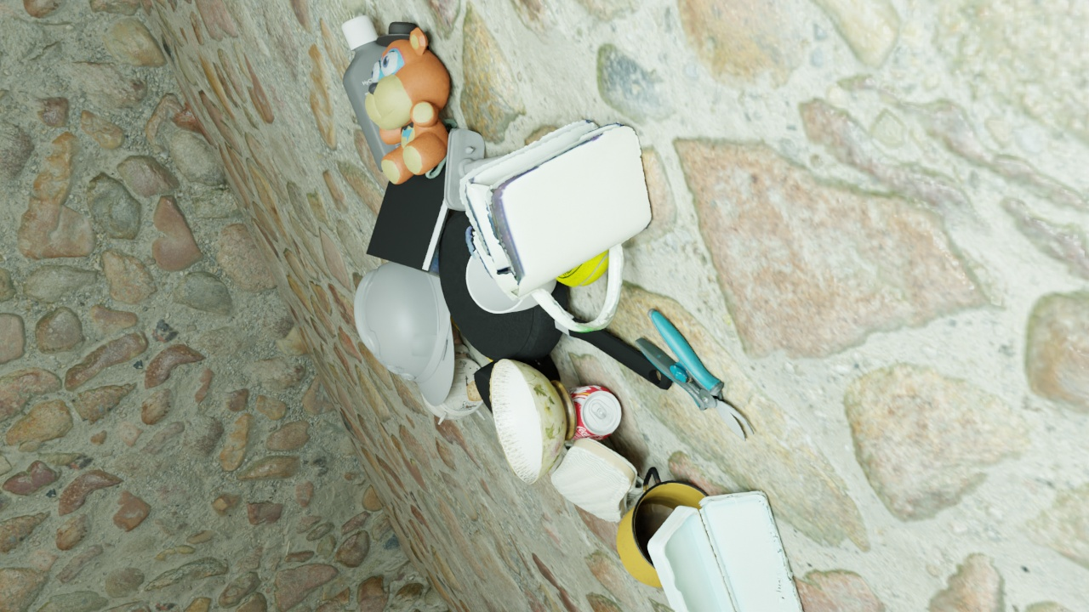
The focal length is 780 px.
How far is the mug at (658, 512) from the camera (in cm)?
86.5
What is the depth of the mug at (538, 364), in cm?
102.2
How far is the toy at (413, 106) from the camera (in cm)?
87.5
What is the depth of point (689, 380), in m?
0.729
